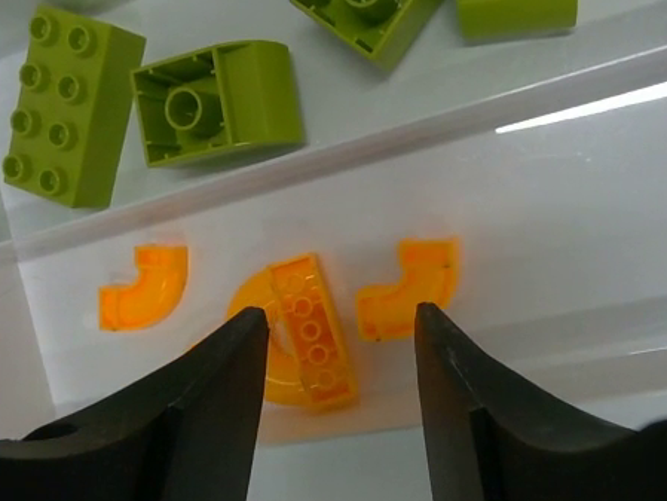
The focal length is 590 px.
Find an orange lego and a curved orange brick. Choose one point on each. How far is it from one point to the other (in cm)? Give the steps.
Orange lego: pixel (385, 308), depth ≈ 18.3 cm
Curved orange brick: pixel (306, 370), depth ≈ 18.8 cm
Gap across the image ≈ 3.2 cm
Depth gap = 18.8 - 18.3 = 0.5 cm
Distance = √(gap across the image² + depth gap²) = √(3.2² + 0.5²) = 3.2 cm
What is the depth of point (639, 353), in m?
0.169
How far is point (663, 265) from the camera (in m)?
0.166
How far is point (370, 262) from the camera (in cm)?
19.1
